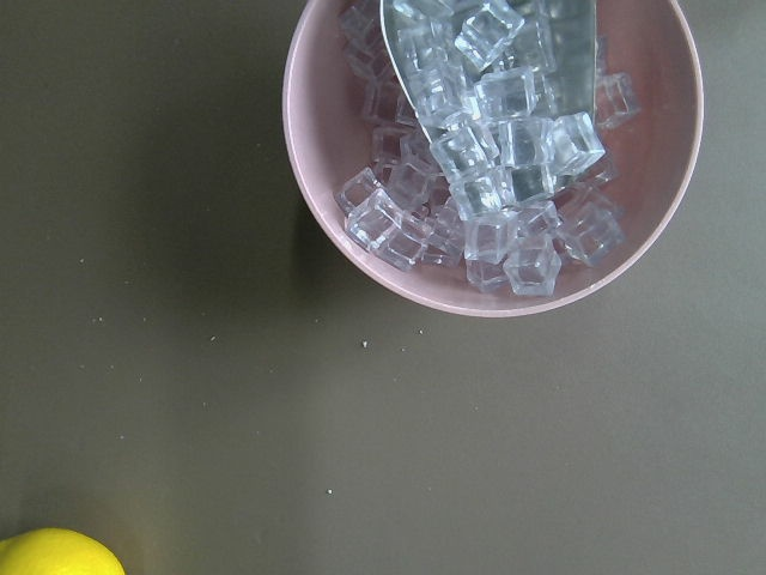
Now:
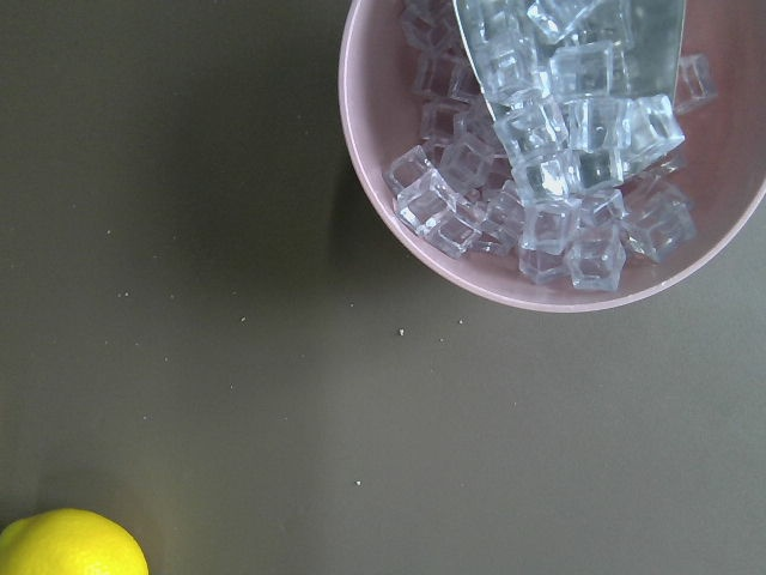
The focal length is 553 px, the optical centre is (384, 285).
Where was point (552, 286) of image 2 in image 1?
[496, 294]
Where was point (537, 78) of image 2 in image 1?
[468, 102]
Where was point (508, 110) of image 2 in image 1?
[444, 132]
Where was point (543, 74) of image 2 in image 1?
[473, 99]
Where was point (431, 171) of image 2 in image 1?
[377, 191]
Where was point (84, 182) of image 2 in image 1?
[57, 214]
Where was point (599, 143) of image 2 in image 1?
[524, 159]
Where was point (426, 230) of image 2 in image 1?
[376, 246]
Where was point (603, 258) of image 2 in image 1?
[536, 265]
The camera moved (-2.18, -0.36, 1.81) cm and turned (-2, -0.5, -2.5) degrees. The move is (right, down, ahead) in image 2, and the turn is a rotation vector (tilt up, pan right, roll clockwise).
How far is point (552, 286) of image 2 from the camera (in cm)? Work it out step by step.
Same point in image 1: (496, 294)
Lens distortion: small
Corrected for the turn = (496, 294) rotated by (2, 0.5, 2.5) degrees = (501, 280)
Disparity in x = 501 - 552 = -51 px
Pixels from centre = 501 - 384 = 117 px
Depth = (focal length * move right - pixels from centre * move ahead) / disparity = (553 * (-2.18) - 117 * 1.81) / (-51) = (-1205.54 - 211.77) / (-51) = -1417.31 / (-51) = 27.8 cm
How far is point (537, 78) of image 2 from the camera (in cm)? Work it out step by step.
Same point in image 1: (468, 102)
Lens distortion: small
Corrected for the turn = (468, 102) rotated by (2, 0.5, 2.5) degrees = (482, 84)
Disparity in x = 482 - 537 = -55 px
Pixels from centre = 482 - 384 = 98 px
Depth = (focal length * move right - pixels from centre * move ahead) / disparity = (553 * (-2.18) - 98 * 1.81) / (-55) = (-1205.54 - 177.38) / (-55) = -1382.92 / (-55) = 25.1 cm
